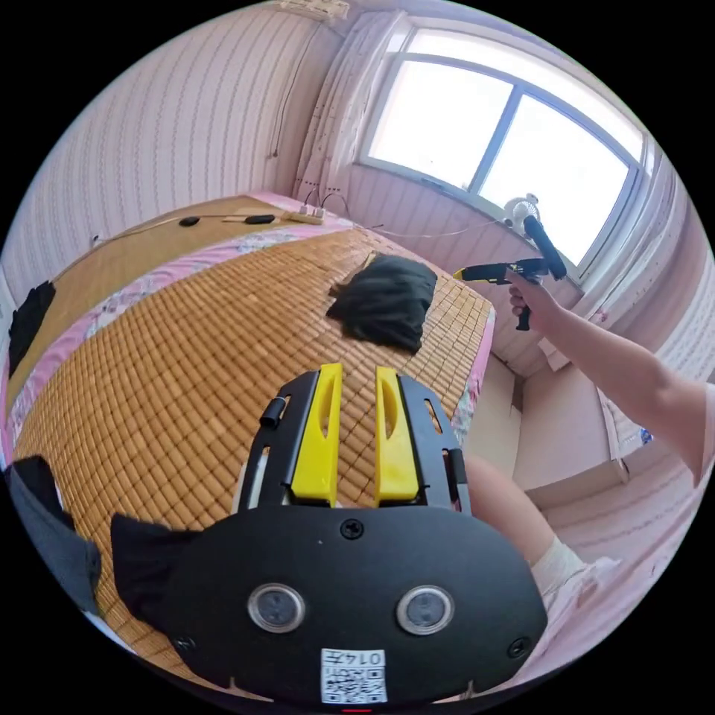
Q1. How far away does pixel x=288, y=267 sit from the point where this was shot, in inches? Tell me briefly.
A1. Along the camera's viewing axis, pixel x=288, y=267 is 23.7 inches out.

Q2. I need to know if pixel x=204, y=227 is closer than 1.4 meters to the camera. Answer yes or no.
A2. yes

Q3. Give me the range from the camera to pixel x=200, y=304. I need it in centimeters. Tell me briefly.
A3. Pixel x=200, y=304 appears at a camera distance of 42.3 centimeters.

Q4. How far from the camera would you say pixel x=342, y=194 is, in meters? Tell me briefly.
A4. Pixel x=342, y=194 has a depth from the camera of 1.333 meters.

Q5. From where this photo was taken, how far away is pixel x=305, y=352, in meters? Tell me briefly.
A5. The estimated depth of pixel x=305, y=352 from the camera is 0.420 meters.

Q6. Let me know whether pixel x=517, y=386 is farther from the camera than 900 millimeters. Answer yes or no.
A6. yes

